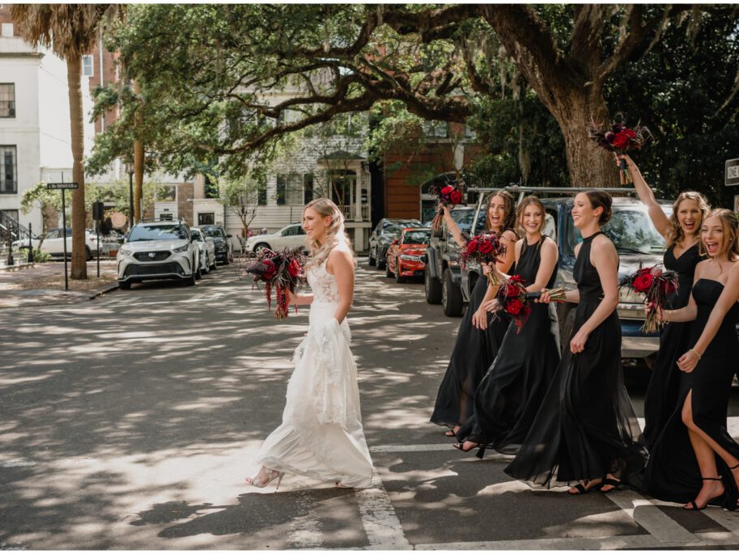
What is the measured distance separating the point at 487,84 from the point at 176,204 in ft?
133

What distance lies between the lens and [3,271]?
1160 inches

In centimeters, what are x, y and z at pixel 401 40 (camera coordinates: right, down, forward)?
(95, -712, 2573)

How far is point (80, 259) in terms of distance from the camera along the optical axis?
25.0 metres

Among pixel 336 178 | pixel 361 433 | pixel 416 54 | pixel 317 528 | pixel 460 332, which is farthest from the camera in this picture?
pixel 336 178

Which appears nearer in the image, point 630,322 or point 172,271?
point 630,322

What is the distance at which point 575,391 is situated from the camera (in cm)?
547

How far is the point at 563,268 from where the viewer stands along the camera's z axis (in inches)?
366

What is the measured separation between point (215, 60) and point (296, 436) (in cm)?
1783

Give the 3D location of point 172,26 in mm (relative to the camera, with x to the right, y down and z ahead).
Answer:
(-4845, -6155, 20982)

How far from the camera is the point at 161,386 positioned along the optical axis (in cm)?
918

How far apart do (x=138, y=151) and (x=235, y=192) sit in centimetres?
1743

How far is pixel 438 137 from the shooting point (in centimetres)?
4337

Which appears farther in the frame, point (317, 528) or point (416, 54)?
point (416, 54)

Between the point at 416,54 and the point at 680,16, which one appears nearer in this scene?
the point at 680,16

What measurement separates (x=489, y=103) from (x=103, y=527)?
17.5m

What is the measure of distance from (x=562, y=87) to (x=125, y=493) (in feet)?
38.2

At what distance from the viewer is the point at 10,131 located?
49167 millimetres

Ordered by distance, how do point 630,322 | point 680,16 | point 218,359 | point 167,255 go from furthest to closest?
point 167,255 > point 680,16 > point 218,359 > point 630,322

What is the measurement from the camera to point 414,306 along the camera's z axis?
17.3m

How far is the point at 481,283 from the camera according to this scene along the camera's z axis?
705cm

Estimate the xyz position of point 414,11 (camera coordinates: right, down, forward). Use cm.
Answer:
(106, -633, 2045)

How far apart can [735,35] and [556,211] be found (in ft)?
37.5
